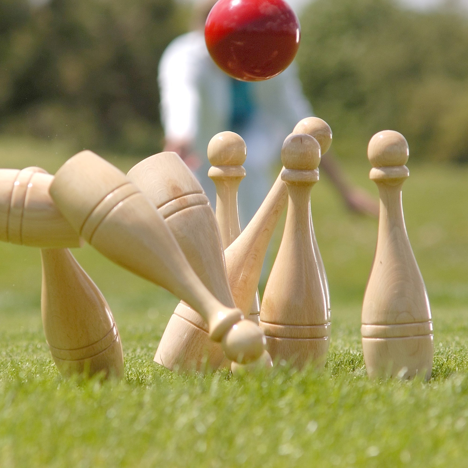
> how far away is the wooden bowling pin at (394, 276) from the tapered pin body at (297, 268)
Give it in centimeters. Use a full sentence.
The distance from the tapered pin body at (297, 268) to the wooden bowling pin at (394, 276) is 9.8 cm.
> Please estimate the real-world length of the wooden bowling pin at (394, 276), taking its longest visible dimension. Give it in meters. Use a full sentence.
The actual length of the wooden bowling pin at (394, 276) is close to 0.250 m.
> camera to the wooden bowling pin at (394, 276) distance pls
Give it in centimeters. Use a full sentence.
The depth of the wooden bowling pin at (394, 276) is 93.7 cm.
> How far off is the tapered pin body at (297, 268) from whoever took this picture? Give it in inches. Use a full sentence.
The tapered pin body at (297, 268) sits 37.4 in from the camera.
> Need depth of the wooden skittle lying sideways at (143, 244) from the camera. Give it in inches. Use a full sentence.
In this image, the depth of the wooden skittle lying sideways at (143, 244) is roughly 31.8 in.
